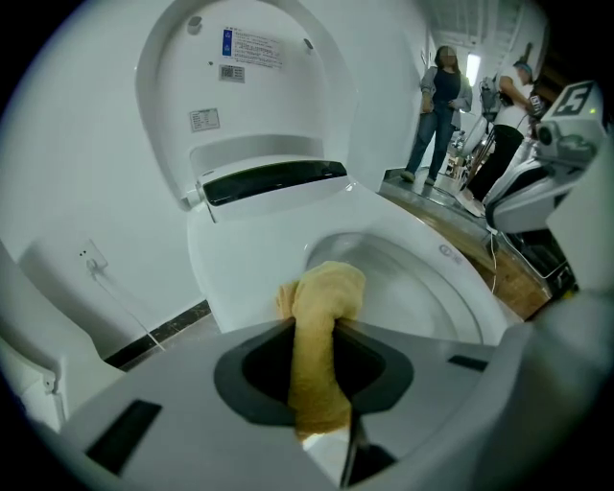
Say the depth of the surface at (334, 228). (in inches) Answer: around 9.7 inches
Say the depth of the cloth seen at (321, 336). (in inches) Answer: around 3.1 inches
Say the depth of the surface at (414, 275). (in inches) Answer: around 10.1 inches
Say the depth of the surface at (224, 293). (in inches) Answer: around 4.8 inches
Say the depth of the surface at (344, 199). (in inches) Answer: around 11.3 inches
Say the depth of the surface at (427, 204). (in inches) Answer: around 35.7 inches
